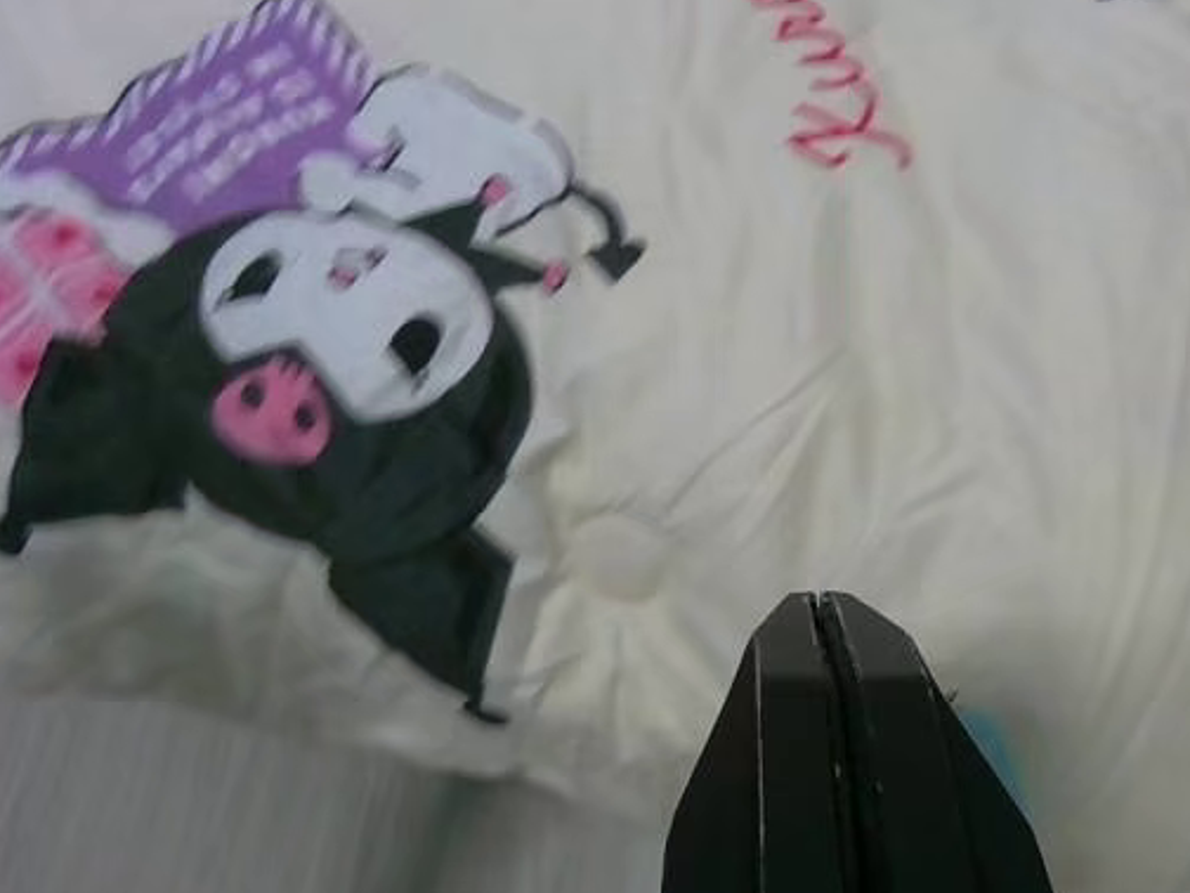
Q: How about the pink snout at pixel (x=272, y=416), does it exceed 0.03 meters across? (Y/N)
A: Y
